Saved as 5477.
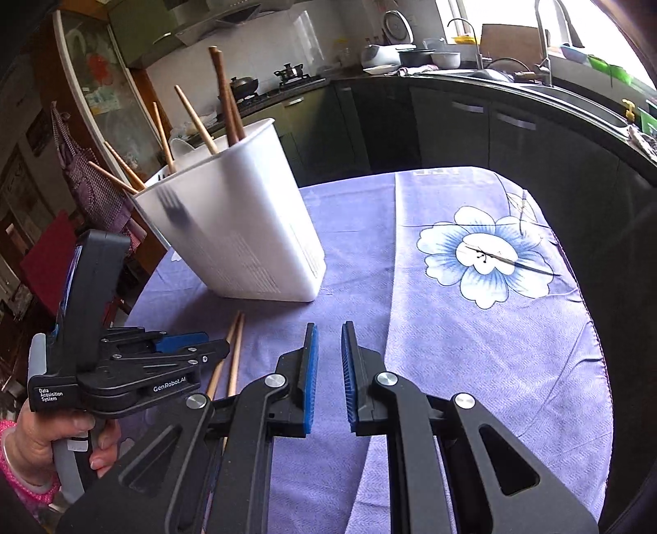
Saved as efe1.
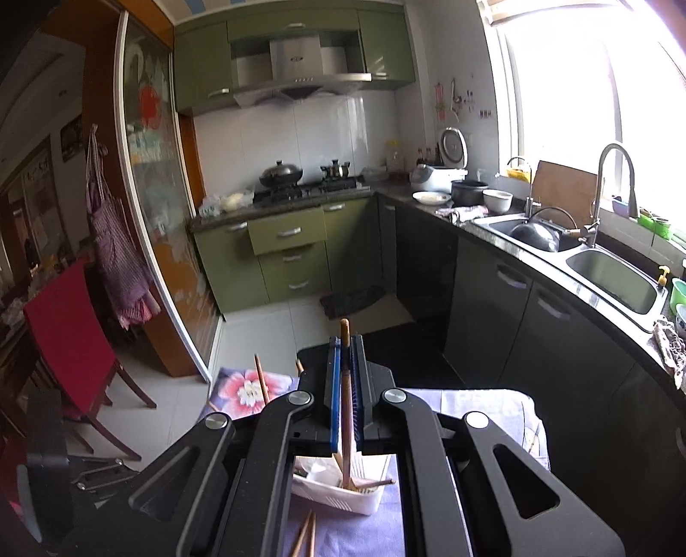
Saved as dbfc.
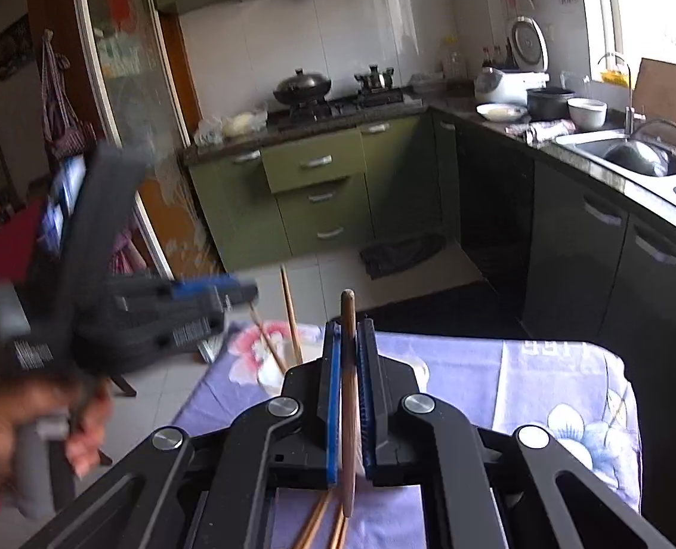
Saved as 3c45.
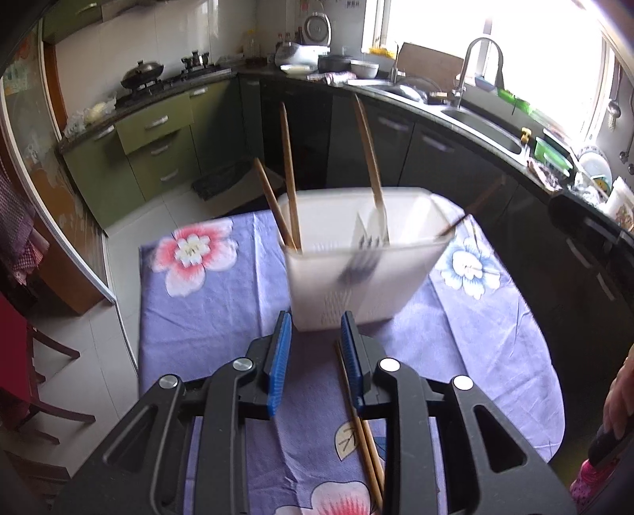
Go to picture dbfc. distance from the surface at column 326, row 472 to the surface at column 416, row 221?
2.088 meters

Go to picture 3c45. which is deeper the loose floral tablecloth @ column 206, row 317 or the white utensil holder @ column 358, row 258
The loose floral tablecloth

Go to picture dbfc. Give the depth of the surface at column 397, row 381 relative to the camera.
0.096 meters

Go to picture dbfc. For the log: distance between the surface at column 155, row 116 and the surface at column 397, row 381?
1.797 meters

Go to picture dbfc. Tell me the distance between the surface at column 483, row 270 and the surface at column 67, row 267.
1.728 meters

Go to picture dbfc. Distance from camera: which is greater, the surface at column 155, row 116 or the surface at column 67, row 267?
The surface at column 155, row 116

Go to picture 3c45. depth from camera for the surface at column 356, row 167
1.061 meters

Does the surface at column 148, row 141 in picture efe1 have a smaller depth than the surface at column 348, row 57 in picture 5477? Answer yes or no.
Yes

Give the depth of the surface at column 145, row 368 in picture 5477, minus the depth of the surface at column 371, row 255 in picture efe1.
-1.853 meters

